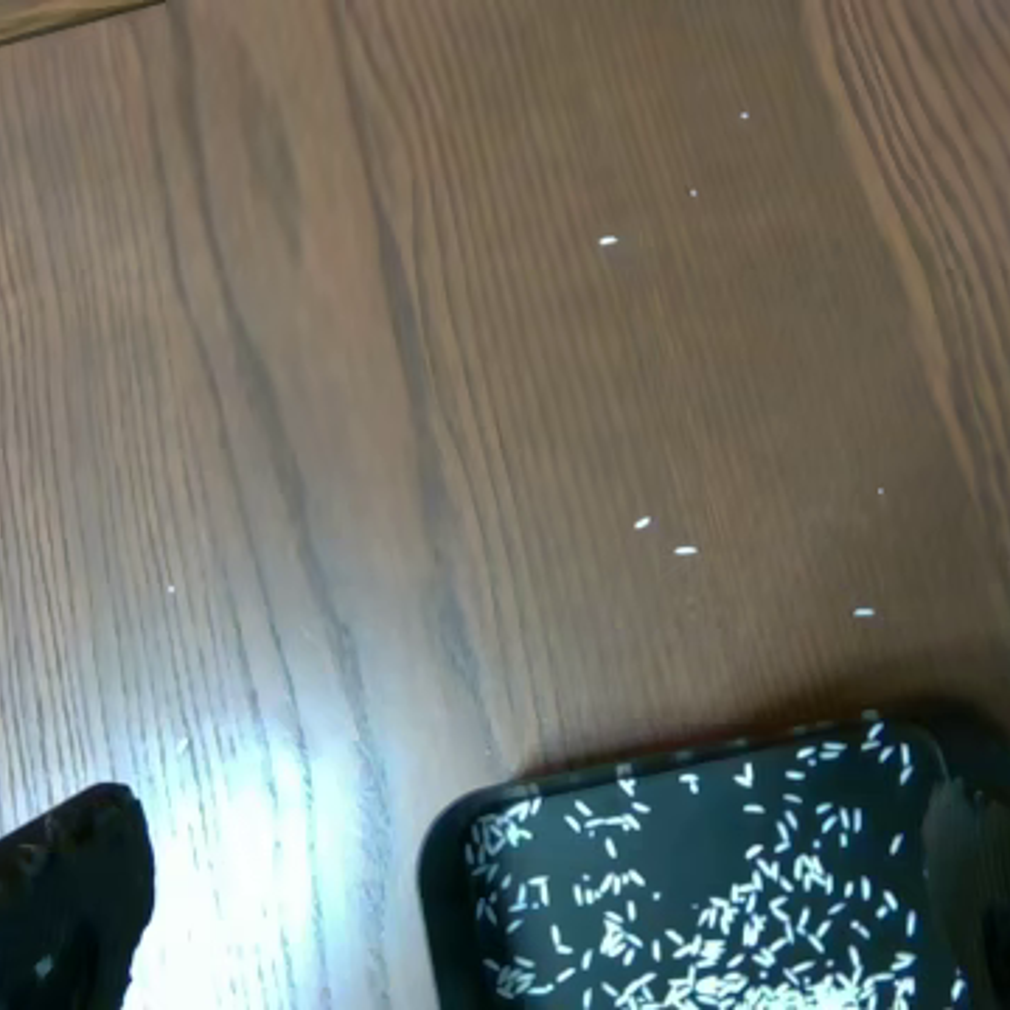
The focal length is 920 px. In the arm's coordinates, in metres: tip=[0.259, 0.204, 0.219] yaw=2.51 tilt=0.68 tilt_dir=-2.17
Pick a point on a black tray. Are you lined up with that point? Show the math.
Black tray: pixel (601, 871)
Going straight down, the gripper lands at: (545, 745)
Error right in the image ≈ 0.019 m
Error up in the image ≈ -0.042 m
Image right, in the arm's axes = (cos(yaw), sin(yaw)) = (cos(2.51), sin(2.51)) = (-0.807, 0.590)
Image up, in the arm's axes = (-sin(yaw), cos(yaw)) = (-0.590, -0.807)
Move = error right × image right + error up × image up = 0.019 × (-0.807, 0.590) + (-0.042) × (-0.590, -0.807) = (0.009, 0.045) m
Goal = tip + move = (0.259, 0.204) + (0.009, 0.045) = (0.268, 0.249) m
Distance to move = √(0.009² + 0.045²) = 0.046 m
Lined up (within 0.02 m)? 0.046 ≥ 0.02, so no
